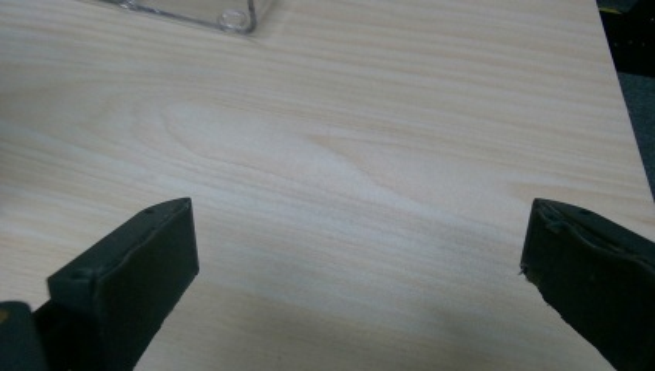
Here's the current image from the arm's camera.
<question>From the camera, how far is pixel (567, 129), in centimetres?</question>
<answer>15.6 centimetres from the camera.</answer>
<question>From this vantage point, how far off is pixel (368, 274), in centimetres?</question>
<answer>About 12.2 centimetres.</answer>
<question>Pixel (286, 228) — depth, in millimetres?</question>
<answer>Approximately 129 millimetres.</answer>
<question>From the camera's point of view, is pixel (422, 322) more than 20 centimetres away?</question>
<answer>no</answer>
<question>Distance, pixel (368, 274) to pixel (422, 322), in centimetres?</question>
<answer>Around 2.4 centimetres.</answer>
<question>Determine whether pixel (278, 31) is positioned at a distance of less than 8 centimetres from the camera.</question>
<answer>no</answer>
